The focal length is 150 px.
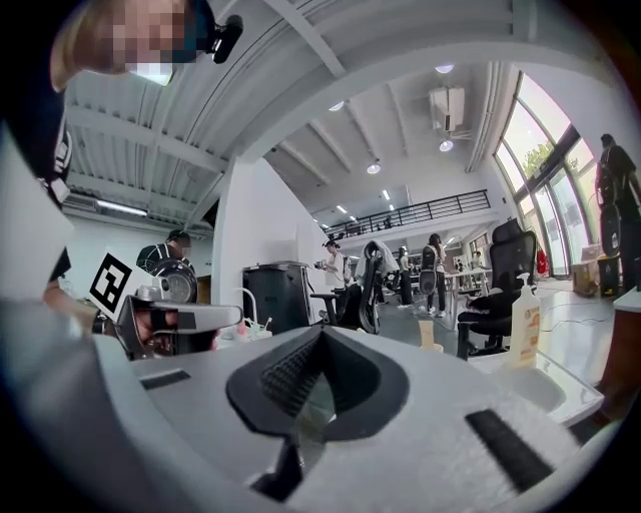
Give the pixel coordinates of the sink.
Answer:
(536, 389)

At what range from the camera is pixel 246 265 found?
4.951ft

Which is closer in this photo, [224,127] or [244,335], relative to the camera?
[244,335]

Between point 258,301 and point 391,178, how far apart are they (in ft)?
22.557

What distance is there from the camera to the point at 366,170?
629.9 cm

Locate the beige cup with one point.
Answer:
[429, 334]

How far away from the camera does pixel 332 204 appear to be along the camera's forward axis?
760.5cm

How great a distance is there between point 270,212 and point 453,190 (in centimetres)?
641.2

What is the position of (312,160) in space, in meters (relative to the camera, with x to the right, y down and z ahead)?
(-0.445, -4.063, 6.063)

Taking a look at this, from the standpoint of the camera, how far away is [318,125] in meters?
4.442

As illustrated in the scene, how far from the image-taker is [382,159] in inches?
227.59

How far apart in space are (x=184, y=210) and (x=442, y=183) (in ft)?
27.112

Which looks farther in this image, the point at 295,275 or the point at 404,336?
the point at 404,336

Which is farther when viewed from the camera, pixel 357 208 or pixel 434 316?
pixel 357 208

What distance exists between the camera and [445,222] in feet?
14.471

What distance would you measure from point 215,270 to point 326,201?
7125mm

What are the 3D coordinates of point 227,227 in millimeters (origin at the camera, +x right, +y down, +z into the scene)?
(-962, -249, 1367)

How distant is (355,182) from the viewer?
6.742m

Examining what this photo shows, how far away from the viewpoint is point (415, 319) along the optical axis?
2400 millimetres
